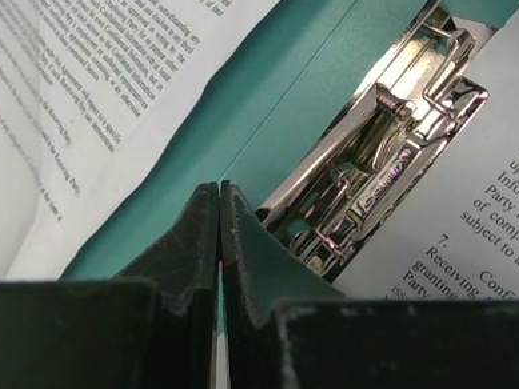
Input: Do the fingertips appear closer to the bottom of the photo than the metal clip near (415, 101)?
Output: Yes.
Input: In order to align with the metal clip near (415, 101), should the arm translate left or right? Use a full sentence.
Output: With respect to the fingers, the metal clip is located on the right.
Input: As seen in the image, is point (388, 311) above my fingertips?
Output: No.
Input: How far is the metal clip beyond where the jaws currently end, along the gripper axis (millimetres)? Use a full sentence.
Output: Looking down the gripper's axis, the fingertips are behind the metal clip by 20 mm.
